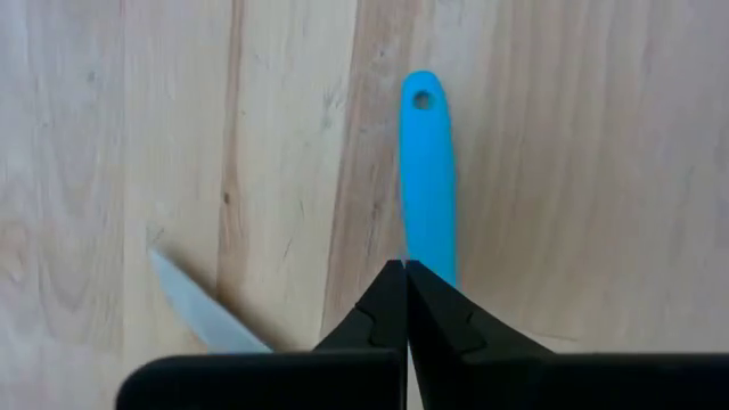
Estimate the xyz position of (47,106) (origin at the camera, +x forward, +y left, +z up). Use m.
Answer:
(0.156, 0.137, 0.044)

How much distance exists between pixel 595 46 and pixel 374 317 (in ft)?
0.335

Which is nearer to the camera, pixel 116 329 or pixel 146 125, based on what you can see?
pixel 146 125

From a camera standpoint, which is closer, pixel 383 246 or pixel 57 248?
pixel 383 246

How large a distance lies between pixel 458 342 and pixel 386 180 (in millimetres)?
75

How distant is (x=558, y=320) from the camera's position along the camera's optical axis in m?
0.123

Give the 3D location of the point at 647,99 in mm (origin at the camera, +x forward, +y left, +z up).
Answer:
(107, -82, 32)

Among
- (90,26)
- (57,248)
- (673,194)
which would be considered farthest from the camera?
(57,248)

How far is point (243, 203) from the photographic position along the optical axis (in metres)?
0.143

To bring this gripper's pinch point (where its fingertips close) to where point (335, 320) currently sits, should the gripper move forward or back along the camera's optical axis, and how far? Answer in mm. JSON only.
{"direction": "forward", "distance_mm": 33}

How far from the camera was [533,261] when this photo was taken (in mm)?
122

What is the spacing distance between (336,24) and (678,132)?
0.110 m

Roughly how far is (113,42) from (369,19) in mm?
104

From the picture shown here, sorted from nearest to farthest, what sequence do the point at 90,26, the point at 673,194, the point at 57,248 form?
the point at 673,194 → the point at 90,26 → the point at 57,248

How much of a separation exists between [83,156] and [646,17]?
8.27 inches

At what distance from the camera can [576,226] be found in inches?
4.62

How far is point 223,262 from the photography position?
0.149 m

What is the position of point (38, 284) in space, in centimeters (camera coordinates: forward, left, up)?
(17.5, 15.8, -3.6)

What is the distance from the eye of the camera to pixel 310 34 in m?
0.126

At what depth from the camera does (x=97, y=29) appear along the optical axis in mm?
144

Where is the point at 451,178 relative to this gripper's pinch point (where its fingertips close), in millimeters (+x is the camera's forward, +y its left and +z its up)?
(11, -17, 29)

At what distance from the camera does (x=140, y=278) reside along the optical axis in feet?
0.526

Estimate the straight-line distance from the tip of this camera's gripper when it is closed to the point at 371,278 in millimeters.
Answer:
29

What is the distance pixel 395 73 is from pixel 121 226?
0.433 ft

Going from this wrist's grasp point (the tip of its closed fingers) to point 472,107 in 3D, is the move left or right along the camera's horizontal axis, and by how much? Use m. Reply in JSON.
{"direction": "right", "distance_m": 0.024}

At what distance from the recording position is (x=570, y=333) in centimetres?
12.3

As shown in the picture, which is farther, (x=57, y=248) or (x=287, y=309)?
(x=57, y=248)
